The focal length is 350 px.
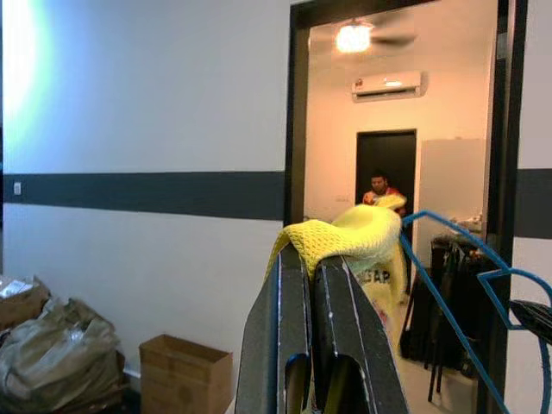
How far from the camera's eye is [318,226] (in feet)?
0.322

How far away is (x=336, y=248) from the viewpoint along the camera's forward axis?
0.091m

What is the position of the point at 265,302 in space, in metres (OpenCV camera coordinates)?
(-0.003, 0.021, 0.076)

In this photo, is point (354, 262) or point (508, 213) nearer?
point (354, 262)

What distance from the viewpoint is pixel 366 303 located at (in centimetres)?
7.6

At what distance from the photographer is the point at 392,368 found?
64 mm

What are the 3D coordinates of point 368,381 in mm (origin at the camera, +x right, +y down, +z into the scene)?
(16, 30, 61)

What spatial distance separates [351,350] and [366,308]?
0.012 m

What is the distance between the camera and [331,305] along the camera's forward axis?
74 millimetres

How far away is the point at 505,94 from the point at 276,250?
124.4 centimetres

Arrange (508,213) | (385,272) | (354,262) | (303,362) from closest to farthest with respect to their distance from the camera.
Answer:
(303,362) → (354,262) → (385,272) → (508,213)

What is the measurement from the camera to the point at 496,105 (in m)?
1.113

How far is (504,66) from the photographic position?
1098 mm

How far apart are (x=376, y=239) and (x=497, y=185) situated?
1.189 m

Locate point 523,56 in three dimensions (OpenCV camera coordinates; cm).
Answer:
(72.4, -44.5, 104.1)

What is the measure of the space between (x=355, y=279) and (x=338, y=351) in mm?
21

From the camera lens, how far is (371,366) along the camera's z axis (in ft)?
0.208

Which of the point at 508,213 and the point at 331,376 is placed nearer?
the point at 331,376

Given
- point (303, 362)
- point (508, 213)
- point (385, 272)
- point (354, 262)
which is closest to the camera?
point (303, 362)

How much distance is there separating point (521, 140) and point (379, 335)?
47.84 inches

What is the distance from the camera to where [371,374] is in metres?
0.062
